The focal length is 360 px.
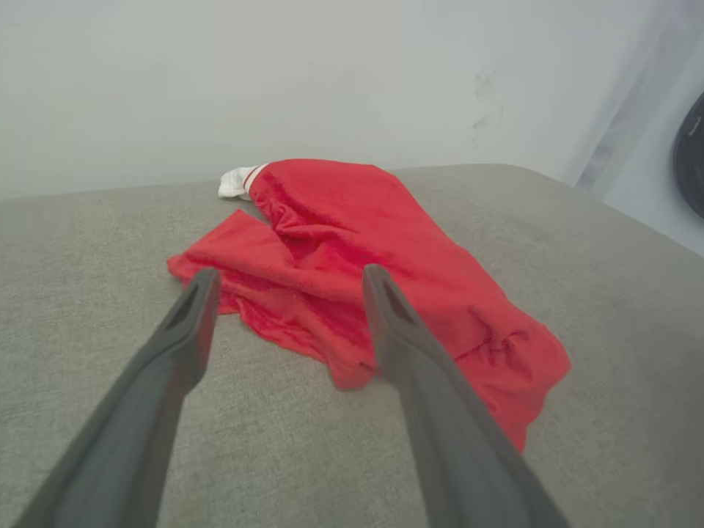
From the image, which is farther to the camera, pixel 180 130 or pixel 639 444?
pixel 180 130

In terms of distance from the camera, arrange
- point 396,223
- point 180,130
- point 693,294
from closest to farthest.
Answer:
point 396,223 < point 693,294 < point 180,130

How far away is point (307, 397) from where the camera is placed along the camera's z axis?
0.687 ft

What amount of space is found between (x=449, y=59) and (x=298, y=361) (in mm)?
685

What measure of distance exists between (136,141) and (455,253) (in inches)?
19.23

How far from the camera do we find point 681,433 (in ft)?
0.86

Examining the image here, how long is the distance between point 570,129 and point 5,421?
121.6 cm

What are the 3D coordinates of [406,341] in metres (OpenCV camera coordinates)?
(0.012, 0.017, 0.081)

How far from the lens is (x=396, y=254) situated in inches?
10.87

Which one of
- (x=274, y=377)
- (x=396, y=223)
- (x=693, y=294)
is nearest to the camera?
(x=274, y=377)

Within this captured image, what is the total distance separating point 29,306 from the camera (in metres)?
0.21

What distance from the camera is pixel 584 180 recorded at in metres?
1.18

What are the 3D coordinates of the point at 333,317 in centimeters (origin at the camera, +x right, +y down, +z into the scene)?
(-1.2, 3.3, 22.2)

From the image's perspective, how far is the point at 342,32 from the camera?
1.843 feet

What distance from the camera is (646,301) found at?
372 mm

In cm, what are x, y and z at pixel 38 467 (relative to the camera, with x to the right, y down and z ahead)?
(-14.6, 9.6, 14.7)

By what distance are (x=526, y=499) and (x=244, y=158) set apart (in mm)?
626

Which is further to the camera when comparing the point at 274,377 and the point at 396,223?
the point at 396,223

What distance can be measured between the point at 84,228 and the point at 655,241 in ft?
2.17

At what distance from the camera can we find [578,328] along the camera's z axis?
314 millimetres

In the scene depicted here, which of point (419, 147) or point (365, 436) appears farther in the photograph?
point (419, 147)

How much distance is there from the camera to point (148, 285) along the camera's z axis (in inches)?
9.69

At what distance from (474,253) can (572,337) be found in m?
0.11
